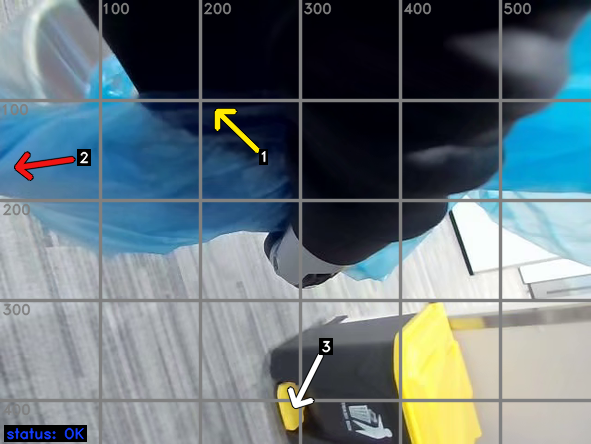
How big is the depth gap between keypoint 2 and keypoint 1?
Roughly 21mm
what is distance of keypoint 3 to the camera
Roughly 855mm
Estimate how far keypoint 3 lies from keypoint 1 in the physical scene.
Roughly 959mm
